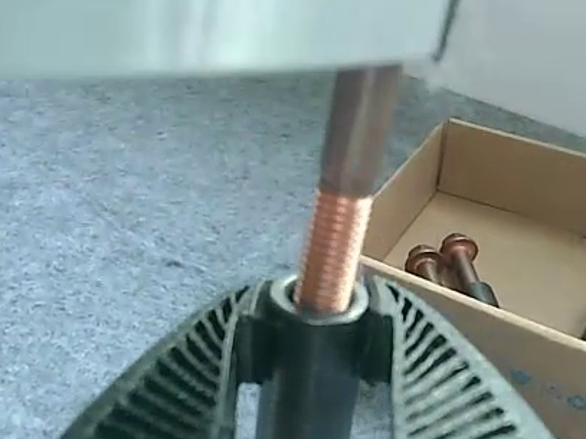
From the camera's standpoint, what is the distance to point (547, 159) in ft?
1.154

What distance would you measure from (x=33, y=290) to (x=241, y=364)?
0.866 feet

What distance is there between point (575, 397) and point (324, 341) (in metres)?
0.176

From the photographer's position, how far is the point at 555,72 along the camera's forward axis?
47.1 cm

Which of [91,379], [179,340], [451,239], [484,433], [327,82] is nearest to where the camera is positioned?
[484,433]

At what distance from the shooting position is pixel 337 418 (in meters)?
0.119

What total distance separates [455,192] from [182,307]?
0.176 m

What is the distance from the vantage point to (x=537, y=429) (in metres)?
0.085

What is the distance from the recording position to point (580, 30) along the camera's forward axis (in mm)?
443

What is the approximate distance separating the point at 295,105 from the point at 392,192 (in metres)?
0.200

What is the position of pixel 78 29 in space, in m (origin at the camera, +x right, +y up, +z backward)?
(-0.017, 0.015, -0.052)

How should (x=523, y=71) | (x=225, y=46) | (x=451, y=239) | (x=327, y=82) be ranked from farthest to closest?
(x=327, y=82), (x=523, y=71), (x=451, y=239), (x=225, y=46)

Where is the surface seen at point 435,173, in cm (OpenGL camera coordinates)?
(8.6, 2.8, -38.5)

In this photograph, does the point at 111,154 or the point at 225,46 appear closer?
the point at 225,46

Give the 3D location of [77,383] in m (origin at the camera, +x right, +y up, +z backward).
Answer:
(-0.092, -0.070, -0.295)

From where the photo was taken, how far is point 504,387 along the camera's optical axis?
0.303 feet

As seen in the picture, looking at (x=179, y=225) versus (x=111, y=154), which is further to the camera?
(x=111, y=154)

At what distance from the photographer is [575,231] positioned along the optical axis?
14.28 inches

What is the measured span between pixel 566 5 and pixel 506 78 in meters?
0.076

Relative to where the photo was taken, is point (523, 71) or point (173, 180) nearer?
point (173, 180)

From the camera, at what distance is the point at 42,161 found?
44.9cm

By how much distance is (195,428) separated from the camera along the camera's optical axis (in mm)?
90

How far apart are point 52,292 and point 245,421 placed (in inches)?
5.07
